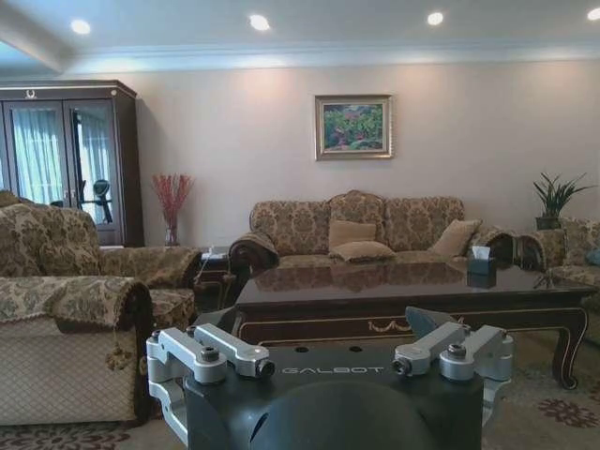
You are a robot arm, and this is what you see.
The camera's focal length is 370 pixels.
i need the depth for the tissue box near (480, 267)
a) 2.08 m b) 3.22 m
a)

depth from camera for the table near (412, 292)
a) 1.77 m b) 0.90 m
a)

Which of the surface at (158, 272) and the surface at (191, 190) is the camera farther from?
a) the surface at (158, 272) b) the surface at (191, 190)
b)

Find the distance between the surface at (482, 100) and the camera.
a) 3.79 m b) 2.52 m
a)

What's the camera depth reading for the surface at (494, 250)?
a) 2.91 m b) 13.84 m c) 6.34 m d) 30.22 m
a)

